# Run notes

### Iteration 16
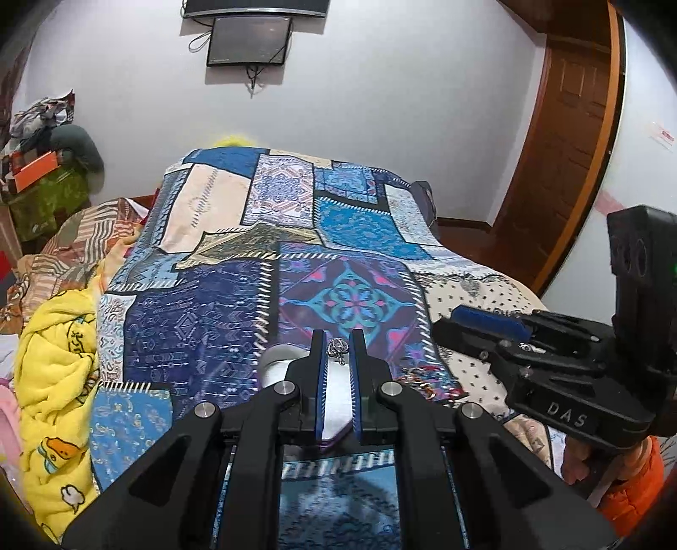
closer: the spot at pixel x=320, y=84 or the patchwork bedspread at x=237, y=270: patchwork bedspread at x=237, y=270
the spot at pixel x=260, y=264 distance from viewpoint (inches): 14
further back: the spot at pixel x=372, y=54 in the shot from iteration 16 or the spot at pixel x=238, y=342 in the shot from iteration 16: spot at pixel x=372, y=54 in the shot from iteration 16
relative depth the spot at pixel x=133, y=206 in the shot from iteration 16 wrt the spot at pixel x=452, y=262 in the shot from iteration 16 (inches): 6

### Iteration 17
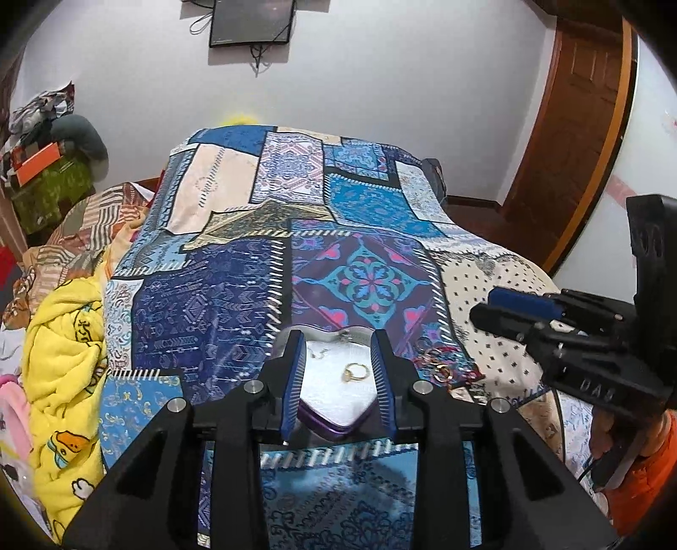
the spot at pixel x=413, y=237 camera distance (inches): 18
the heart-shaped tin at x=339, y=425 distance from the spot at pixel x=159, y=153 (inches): 63
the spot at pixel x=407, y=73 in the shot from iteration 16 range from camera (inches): 46
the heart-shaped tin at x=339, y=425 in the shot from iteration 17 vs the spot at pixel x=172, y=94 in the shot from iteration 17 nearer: heart-shaped tin at x=339, y=425 in the shot from iteration 17
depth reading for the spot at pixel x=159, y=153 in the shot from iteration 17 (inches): 44
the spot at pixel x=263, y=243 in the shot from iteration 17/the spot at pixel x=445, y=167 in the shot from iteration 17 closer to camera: spot at pixel x=263, y=243 in the shot from iteration 17
